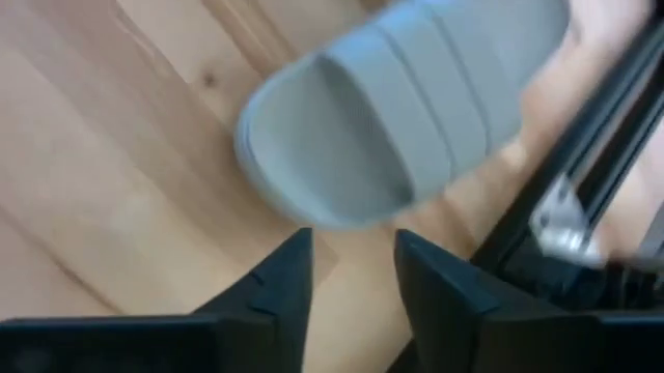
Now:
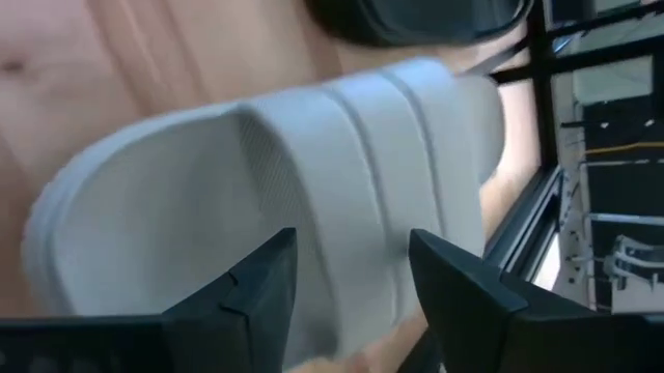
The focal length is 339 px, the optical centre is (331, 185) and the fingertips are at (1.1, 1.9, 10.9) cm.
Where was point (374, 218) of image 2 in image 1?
[426, 119]
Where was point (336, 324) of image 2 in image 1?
[410, 185]
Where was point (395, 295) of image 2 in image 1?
[450, 162]
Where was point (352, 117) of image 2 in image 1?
[392, 46]
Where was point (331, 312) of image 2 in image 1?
[405, 179]
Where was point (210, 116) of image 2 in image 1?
[303, 66]
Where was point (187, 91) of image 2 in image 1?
[284, 55]
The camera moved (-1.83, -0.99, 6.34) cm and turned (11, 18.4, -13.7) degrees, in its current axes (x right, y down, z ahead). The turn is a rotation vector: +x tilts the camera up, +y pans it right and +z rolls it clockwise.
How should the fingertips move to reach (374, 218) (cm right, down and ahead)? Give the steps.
In image 1: (426, 119)
Lens distortion: small
With the camera's turn undone = (426, 119) rotated by (-11, -18.4, 13.7) degrees = (319, 196)
Parallax in x = 319 - 374 = -55 px
Pixels from centre = 319 - 331 = -12 px
Depth = (focal length × move right - pixels from centre × move ahead) / parallax = (339 × (-1.83) - (-12) × 6.34) / (-55) = (-620.37 - (-76.08)) / (-55) = -544.29 / (-55) = 9.9 cm
Right of the camera = (x - centre x) × depth / focal length = (374 - 331) × 9.9 / 339 = 1.3 cm
Down from the camera = (y - centre y) × depth / focal length = (218 - 185) × 9.9 / 339 = 1.0 cm
Offset = (right, down, depth) - fingertips = (1.3, 1.0, 9.9) - (1.1, 1.9, 10.9) = (0.2, -0.9, -1.0) cm
If I closed now, would that point be between the fingertips? maybe
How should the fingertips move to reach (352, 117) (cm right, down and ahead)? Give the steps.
In image 1: (392, 46)
Lens distortion: small
With the camera's turn undone = (392, 46) rotated by (-11, -18.4, 13.7) degrees = (304, 123)
Parallax in x = 304 - 352 = -48 px
Pixels from centre = 304 - 331 = -27 px
Depth = (focal length × move right - pixels from centre × move ahead) / parallax = (339 × (-1.83) - (-27) × 6.34) / (-48) = (-620.37 - (-171.18)) / (-48) = -449.19 / (-48) = 9.4 cm
Right of the camera = (x - centre x) × depth / focal length = (352 - 331) × 9.4 / 339 = 0.6 cm
Down from the camera = (y - centre y) × depth / focal length = (117 - 185) × 9.4 / 339 = -1.9 cm
Offset = (right, down, depth) - fingertips = (0.6, -1.9, 9.4) - (1.1, 1.9, 10.9) = (-0.5, -3.8, -1.5) cm
If I closed now, would that point be between the fingertips? no
